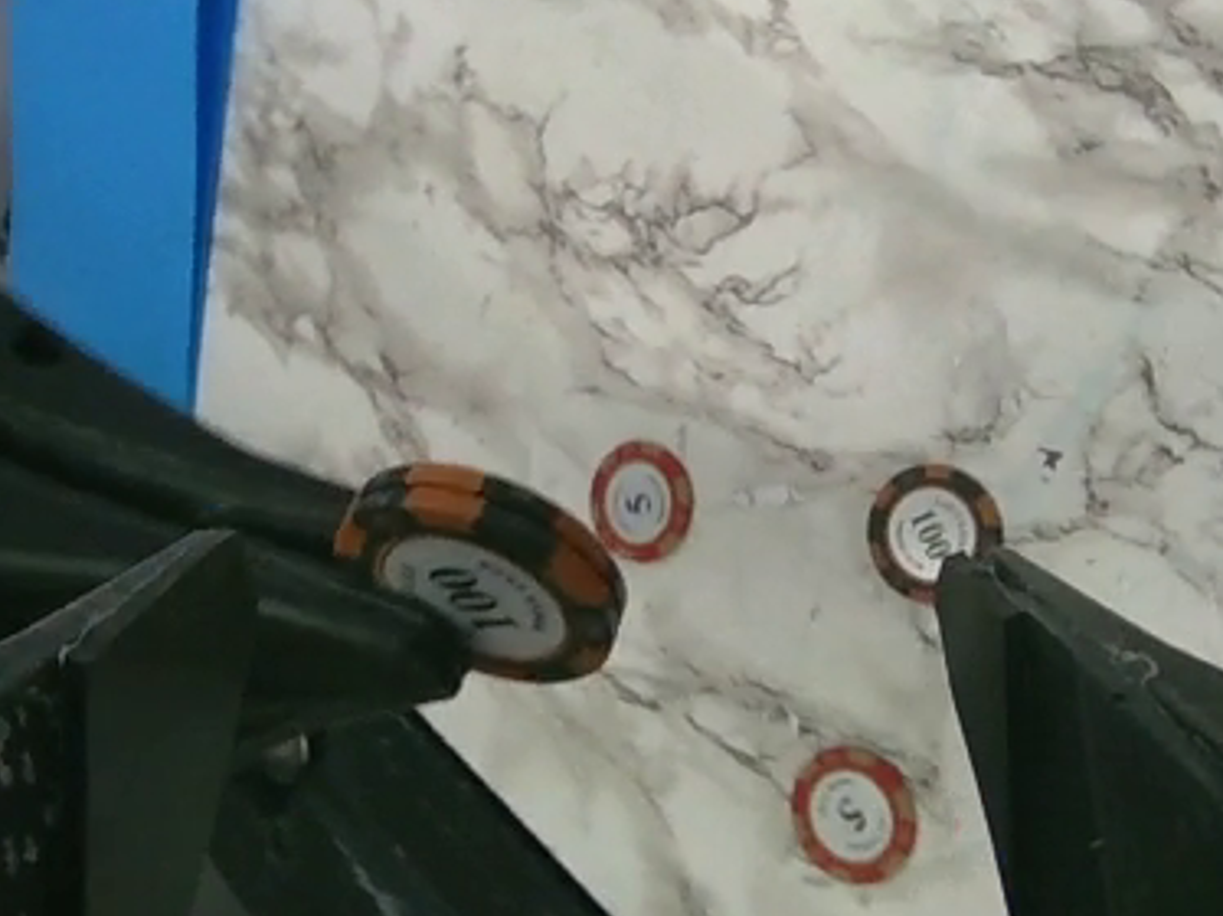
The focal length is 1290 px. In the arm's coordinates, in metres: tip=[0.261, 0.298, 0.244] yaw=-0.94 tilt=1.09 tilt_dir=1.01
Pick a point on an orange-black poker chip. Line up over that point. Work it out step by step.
Orange-black poker chip: pixel (479, 574)
Spot straight below the gripper: (1138, 545)
Error right in the picture ≈ -0.023 m
Error up in the picture ≈ -0.001 m
Picture right, in the arm's axes = (cos(yaw), sin(yaw)) = (cos(-0.94), sin(-0.94)) = (0.590, -0.808)
Picture up, in the arm's axes = (-sin(yaw), cos(yaw)) = (0.808, 0.590)
Move = error right · picture right + error up · picture up = -0.023 · (0.590, -0.808) + (-0.001) · (0.808, 0.590) = (-0.014, 0.018) m
Target = tip + move = (0.261, 0.298) + (-0.014, 0.018) = (0.247, 0.316) m
Length of the move = √((-0.014)² + 0.018²) = 0.023 m
Lined up to begin with (within 0.02 m)? 0.023 ≥ 0.02, so no
